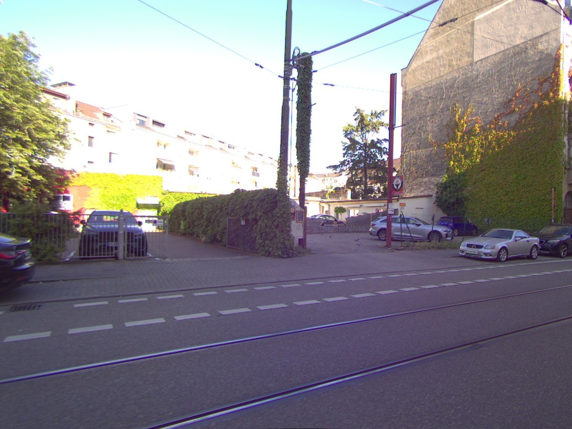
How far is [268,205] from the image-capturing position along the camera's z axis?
1298 cm

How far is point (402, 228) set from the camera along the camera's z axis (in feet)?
66.3

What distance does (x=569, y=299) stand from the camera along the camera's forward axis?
21.6ft

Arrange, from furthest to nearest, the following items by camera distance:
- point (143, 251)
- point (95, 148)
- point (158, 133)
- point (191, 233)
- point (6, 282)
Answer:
point (158, 133) → point (95, 148) → point (191, 233) → point (143, 251) → point (6, 282)

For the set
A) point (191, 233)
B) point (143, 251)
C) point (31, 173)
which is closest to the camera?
point (143, 251)

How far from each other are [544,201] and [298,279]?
23.6 metres

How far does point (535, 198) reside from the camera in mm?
24679

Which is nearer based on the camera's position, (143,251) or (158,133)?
(143,251)

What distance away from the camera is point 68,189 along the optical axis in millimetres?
31790

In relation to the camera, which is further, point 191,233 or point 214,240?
point 191,233

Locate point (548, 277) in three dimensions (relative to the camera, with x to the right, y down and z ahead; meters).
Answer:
(7.14, 1.64, 9.25)

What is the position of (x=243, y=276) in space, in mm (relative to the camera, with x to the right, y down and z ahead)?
(-1097, 1564, 9229)

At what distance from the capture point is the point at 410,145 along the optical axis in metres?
35.4

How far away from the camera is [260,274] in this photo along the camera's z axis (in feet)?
31.5

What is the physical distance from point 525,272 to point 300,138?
30.0ft

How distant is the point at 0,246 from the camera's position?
6.45m

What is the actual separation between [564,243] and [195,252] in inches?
685

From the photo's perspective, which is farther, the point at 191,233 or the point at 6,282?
the point at 191,233

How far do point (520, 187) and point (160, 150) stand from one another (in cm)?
4929

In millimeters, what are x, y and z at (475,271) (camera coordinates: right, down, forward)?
(5744, 1669, 10419)

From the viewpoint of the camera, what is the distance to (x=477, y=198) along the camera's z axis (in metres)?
28.7

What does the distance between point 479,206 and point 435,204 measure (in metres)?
4.42

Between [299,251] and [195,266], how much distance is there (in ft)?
15.6
